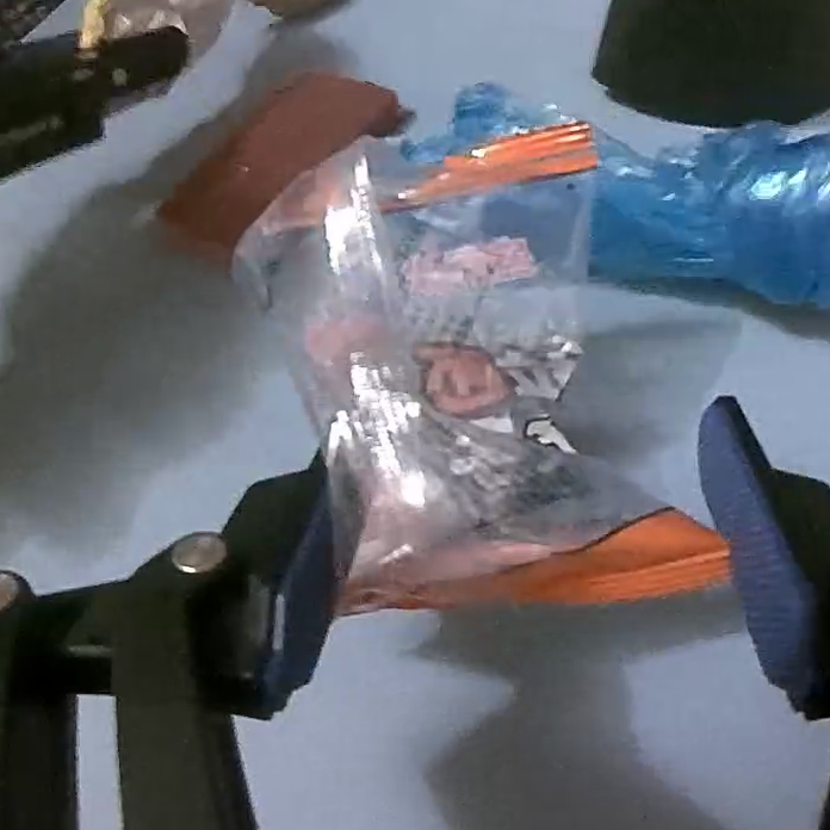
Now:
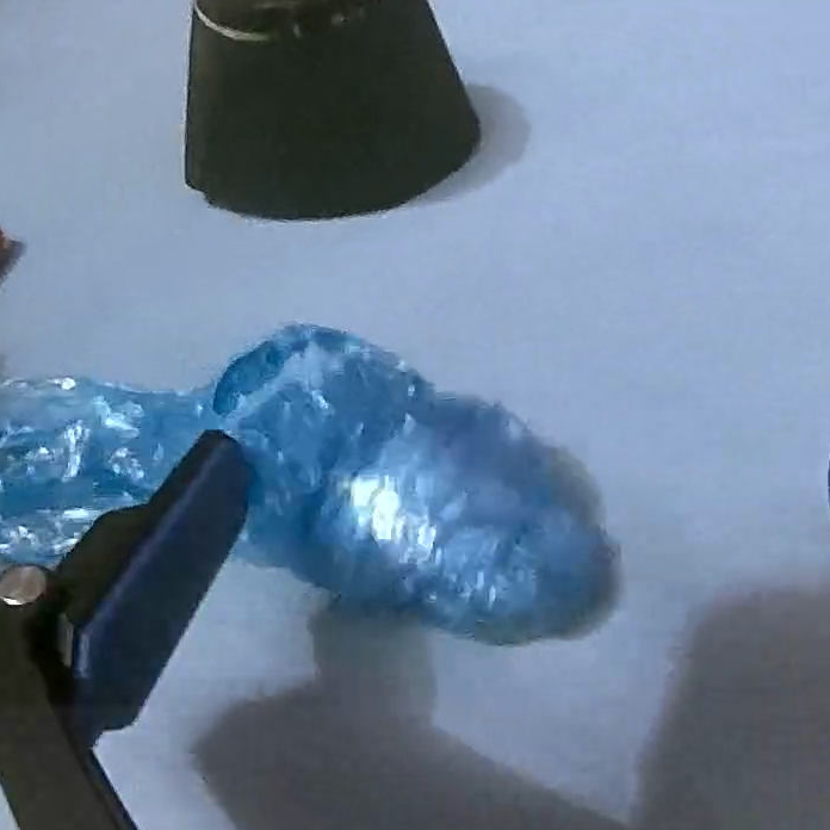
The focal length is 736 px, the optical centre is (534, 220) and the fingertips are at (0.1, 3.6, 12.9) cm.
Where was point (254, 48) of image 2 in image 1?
out of view
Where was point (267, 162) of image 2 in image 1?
[678, 71]
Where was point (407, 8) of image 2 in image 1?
out of view
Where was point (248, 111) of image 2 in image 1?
[673, 23]
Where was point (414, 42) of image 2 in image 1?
out of view
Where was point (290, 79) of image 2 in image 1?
[718, 0]
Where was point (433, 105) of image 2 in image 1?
out of view
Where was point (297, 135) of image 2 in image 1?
[718, 48]
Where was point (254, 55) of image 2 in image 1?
out of view
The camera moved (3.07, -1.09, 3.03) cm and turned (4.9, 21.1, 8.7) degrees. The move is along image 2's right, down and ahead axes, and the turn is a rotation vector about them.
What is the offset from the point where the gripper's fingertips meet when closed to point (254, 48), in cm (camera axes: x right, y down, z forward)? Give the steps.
In image 1: out of view, so can't triangulate
Estimated depth ≈ 16.9 cm
Right of the camera ≈ -6.9 cm
Down from the camera ≈ -4.2 cm
Offset = (right, down, depth) − fingertips = (-6.9, -4.2, 16.9) − (0.1, 3.6, 12.9) = (-7.0, -7.8, 4.0) cm
Would closing now pinch that exact spot? no
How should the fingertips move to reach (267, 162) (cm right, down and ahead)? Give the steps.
In image 1: (678, 71)
Lens distortion: too large to triangulate
Estimated depth ≈ 19.5 cm
Right of the camera ≈ -7.4 cm
Down from the camera ≈ -1.6 cm
Offset = (right, down, depth) − fingertips = (-7.4, -1.6, 19.5) − (0.1, 3.6, 12.9) = (-7.5, -5.2, 6.6) cm
Would closing now pinch that exact spot? no
